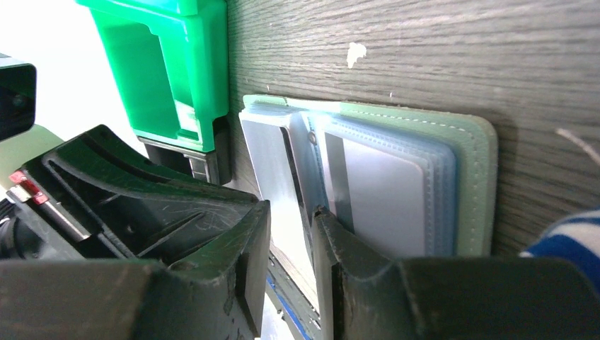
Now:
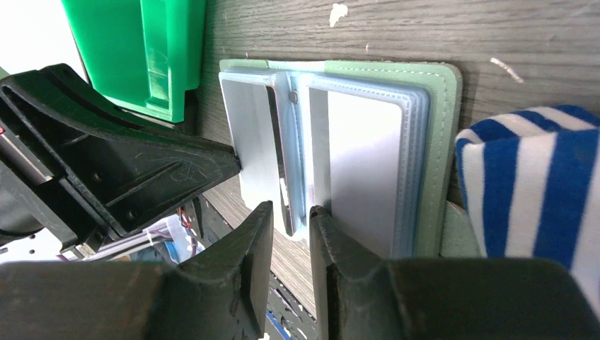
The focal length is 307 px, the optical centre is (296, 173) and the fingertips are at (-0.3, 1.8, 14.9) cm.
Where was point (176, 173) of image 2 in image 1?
[201, 222]
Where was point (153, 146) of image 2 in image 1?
[178, 200]
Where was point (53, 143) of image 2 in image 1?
[91, 203]
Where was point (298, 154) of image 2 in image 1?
[322, 196]
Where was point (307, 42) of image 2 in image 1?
[325, 81]
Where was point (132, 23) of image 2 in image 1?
[159, 57]
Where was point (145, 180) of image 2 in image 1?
[172, 231]
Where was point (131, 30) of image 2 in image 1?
[159, 64]
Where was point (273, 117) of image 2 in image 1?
[290, 160]
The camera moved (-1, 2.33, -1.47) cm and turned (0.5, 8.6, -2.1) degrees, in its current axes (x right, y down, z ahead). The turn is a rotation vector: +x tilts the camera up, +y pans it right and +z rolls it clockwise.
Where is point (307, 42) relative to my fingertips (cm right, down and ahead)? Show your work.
Same point in image 1: (325, 81)
Lens distortion: small
Without the rotation = (325, 81) rotated by (-0.5, -8.6, 2.1) degrees = (282, 85)
Shift in y = 85 - 42 = 43 px
Pixels from centre = 85 - 173 = -88 px
Depth = (focal length * move down - pixels from centre * move ahead) / shift = (307 * 2.33 - (-88) * (-1.47)) / 43 = (715.31 - 129.36) / 43 = 585.95 / 43 = 13.6 cm
Right of the camera = (x - centre x) * depth / focal length = (307 - 296) * 13.6 / 307 = 0.5 cm
Down from the camera = (y - centre y) * depth / focal length = (42 - 173) * 13.6 / 307 = -5.8 cm
From the fingertips = (right, down, depth) - fingertips = (0.5, -5.8, 13.6) - (-0.3, 1.8, 14.9) = (0.8, -7.6, -1.3) cm
Would the fingertips close on that exact spot? no
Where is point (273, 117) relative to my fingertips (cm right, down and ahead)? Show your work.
Same point in image 1: (290, 160)
Lens distortion: small
Without the rotation = (290, 160) rotated by (-0.5, -8.6, 2.1) degrees = (244, 161)
Shift in y = 161 - 117 = 44 px
Pixels from centre = 161 - 173 = -12 px
Depth = (focal length * move down - pixels from centre * move ahead) / shift = (307 * 2.33 - (-12) * (-1.47)) / 44 = (715.31 - 17.64) / 44 = 697.67 / 44 = 15.9 cm
Right of the camera = (x - centre x) * depth / focal length = (273 - 296) * 15.9 / 307 = -1.2 cm
Down from the camera = (y - centre y) * depth / focal length = (117 - 173) * 15.9 / 307 = -2.9 cm
From the fingertips = (right, down, depth) - fingertips = (-1.2, -2.9, 15.9) - (-0.3, 1.8, 14.9) = (-0.9, -4.7, 1.0) cm
Would the fingertips close on that exact spot? no
